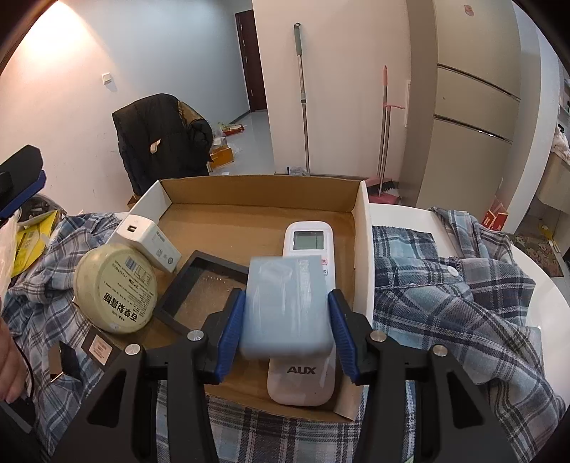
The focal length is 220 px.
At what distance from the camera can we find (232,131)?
2759mm

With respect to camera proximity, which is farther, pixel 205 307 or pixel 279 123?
pixel 279 123

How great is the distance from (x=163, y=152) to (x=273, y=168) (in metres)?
0.998

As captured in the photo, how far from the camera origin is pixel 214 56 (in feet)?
7.531

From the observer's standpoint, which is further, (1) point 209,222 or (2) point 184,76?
(2) point 184,76

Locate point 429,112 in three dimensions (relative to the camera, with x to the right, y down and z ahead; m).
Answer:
(0.682, -0.590, 0.735)

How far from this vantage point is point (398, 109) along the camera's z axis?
106.1cm

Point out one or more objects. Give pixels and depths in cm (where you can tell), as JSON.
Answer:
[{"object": "white remote control", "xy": [308, 239], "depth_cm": 17.6}, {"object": "cloth", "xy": [445, 303], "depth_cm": 11.9}, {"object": "blurred light-blue rectangular carton", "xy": [285, 306], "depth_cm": 10.7}, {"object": "tin", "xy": [116, 289], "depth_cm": 12.1}, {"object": "white round counter", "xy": [550, 308]}]

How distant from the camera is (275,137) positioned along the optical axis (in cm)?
146.2

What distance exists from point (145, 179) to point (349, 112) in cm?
139.9

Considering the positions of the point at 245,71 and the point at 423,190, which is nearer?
the point at 423,190

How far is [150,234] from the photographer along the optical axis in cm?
14.2

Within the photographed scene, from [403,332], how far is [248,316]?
10.8 cm

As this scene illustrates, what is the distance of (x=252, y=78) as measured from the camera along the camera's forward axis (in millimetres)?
3231

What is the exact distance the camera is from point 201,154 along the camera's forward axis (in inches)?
48.90

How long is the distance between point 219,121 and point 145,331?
3.364 meters

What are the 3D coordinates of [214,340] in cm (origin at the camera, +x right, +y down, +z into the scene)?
(-2.6, 3.9, 7.4)

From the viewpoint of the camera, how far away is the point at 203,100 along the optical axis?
237.5 centimetres
